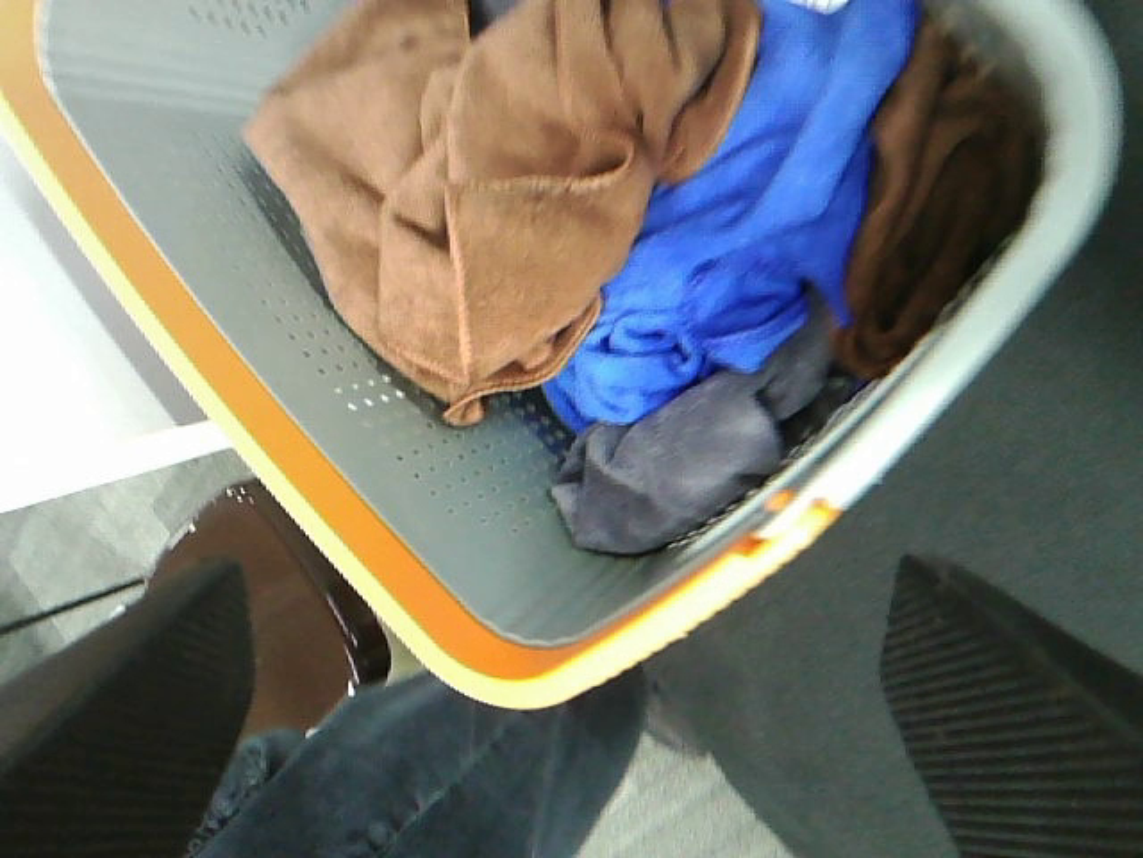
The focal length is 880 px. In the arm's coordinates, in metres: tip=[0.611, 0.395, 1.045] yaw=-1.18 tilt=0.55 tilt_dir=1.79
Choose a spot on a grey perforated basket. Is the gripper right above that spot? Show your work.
Grey perforated basket: pixel (359, 519)
Spot straight below the gripper: (889, 340)
Offset right in the image ≈ -0.144 m
Offset up in the image ≈ -0.063 m
Image right, in the arm's axes = (cos(yaw), sin(yaw)) = (cos(-1.18), sin(-1.18)) = (0.381, -0.925)
Image up, in the arm's axes = (-sin(yaw), cos(yaw)) = (0.925, 0.381)
Move = offset right × image right + offset up × image up = -0.144 × (0.381, -0.925) + (-0.063) × (0.925, 0.381) = (-0.113, 0.109) m
Goal = tip + move = (0.611, 0.395) + (-0.113, 0.109) = (0.498, 0.504) m
Distance to move = √((-0.113)² + 0.109²) = 0.157 m
Lined up (within 0.02 m)? 0.157 ≥ 0.02, so no
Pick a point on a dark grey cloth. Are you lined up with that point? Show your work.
Dark grey cloth: pixel (679, 465)
Spot straight below the gripper: (889, 340)
Offset right in the image ≈ -0.064 m
Offset up in the image ≈ -0.053 m
Image right, in the arm's axes = (cos(yaw), sin(yaw)) = (cos(-1.18), sin(-1.18)) = (0.381, -0.925)
Image up, in the arm's axes = (-sin(yaw), cos(yaw)) = (0.925, 0.381)
Move = offset right × image right + offset up × image up = -0.064 × (0.381, -0.925) + (-0.053) × (0.925, 0.381) = (-0.073, 0.039) m
Goal = tip + move = (0.611, 0.395) + (-0.073, 0.039) = (0.538, 0.434) m
Distance to move = √((-0.073)² + 0.039²) = 0.083 m
Lined up (within 0.02 m)? 0.083 ≥ 0.02, so no
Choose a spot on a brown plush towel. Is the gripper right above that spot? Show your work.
Brown plush towel: pixel (484, 199)
Spot straight below the gripper: (889, 340)
Offset right in the image ≈ -0.132 m
Offset up in the image ≈ 0.042 m
Image right, in the arm's axes = (cos(yaw), sin(yaw)) = (cos(-1.18), sin(-1.18)) = (0.381, -0.925)
Image up, in the arm's axes = (-sin(yaw), cos(yaw)) = (0.925, 0.381)
Move = offset right × image right + offset up × image up = -0.132 × (0.381, -0.925) + 0.042 × (0.925, 0.381) = (-0.011, 0.138) m
Goal = tip + move = (0.611, 0.395) + (-0.011, 0.138) = (0.600, 0.533) m
Distance to move = √((-0.011)² + 0.138²) = 0.138 m
Lined up (within 0.02 m)? 0.138 ≥ 0.02, so no
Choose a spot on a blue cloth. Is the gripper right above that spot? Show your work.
Blue cloth: pixel (750, 235)
Spot straight below the gripper: (889, 340)
Offset right in the image ≈ -0.047 m
Offset up in the image ≈ 0.032 m
Image right, in the arm's axes = (cos(yaw), sin(yaw)) = (cos(-1.18), sin(-1.18)) = (0.381, -0.925)
Image up, in the arm's axes = (-sin(yaw), cos(yaw)) = (0.925, 0.381)
Move = offset right × image right + offset up × image up = -0.047 × (0.381, -0.925) + 0.032 × (0.925, 0.381) = (0.012, 0.056) m
Goal = tip + move = (0.611, 0.395) + (0.012, 0.056) = (0.623, 0.451) m
Distance to move = √(0.012² + 0.056²) = 0.057 m
Lined up (within 0.02 m)? 0.057 ≥ 0.02, so no
